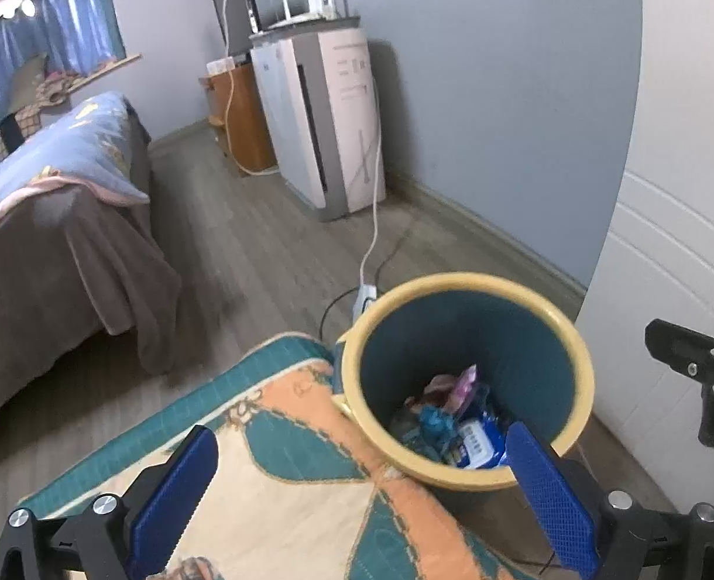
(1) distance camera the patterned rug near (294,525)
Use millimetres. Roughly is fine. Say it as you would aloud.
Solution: Two hundred sixty-one millimetres
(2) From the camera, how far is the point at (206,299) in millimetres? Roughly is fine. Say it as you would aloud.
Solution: Eight hundred eighty-nine millimetres
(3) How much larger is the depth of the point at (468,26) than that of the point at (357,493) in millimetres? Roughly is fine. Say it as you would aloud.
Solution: Three hundred three millimetres
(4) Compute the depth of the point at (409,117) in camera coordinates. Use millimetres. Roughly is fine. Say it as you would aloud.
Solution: Nine hundred twenty-one millimetres
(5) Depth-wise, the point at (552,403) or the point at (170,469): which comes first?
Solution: The point at (170,469)
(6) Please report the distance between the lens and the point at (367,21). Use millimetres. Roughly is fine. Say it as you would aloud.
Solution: Eight hundred thirty-nine millimetres
